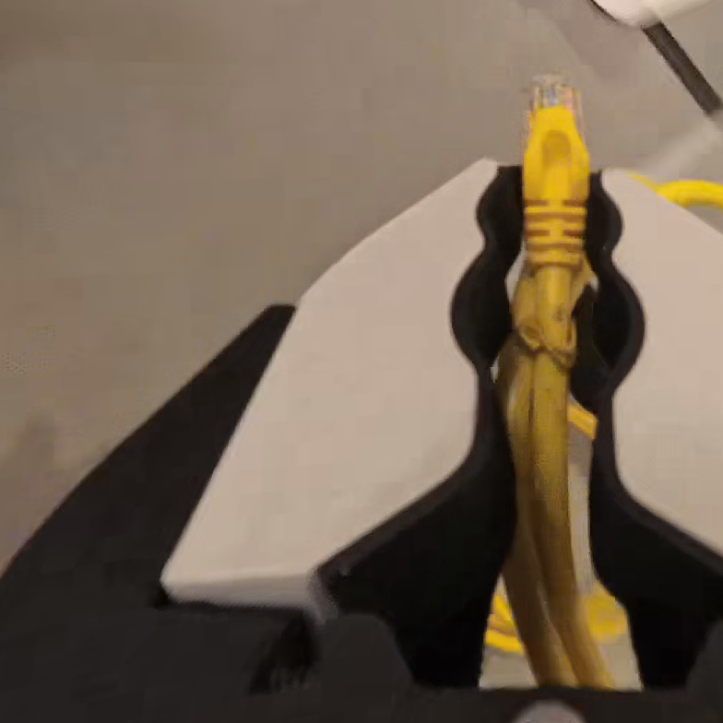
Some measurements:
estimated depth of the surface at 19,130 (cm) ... 36.7
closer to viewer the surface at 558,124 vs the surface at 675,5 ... surface at 558,124
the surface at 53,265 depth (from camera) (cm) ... 35.8
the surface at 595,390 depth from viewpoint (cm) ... 29.5
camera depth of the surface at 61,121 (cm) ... 37.2
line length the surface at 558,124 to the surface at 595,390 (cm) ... 19.4
